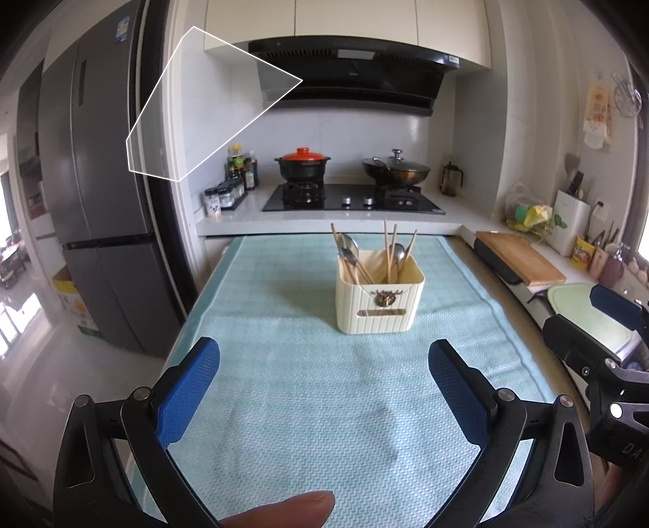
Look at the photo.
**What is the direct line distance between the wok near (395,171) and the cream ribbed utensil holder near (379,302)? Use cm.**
70.5

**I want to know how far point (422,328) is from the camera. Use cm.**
51.0

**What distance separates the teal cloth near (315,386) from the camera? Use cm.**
39.8

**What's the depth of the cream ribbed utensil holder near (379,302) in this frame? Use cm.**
45.3

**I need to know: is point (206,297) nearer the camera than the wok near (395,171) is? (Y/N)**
Y

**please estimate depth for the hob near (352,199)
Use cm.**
107.8

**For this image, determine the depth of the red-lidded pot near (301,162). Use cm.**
98.3

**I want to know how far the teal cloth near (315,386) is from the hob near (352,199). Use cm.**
86.3

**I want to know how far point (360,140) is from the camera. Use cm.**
124.3

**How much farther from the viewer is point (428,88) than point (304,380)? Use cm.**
52.5

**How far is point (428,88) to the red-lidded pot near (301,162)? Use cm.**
76.9

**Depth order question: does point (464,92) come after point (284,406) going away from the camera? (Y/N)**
Y

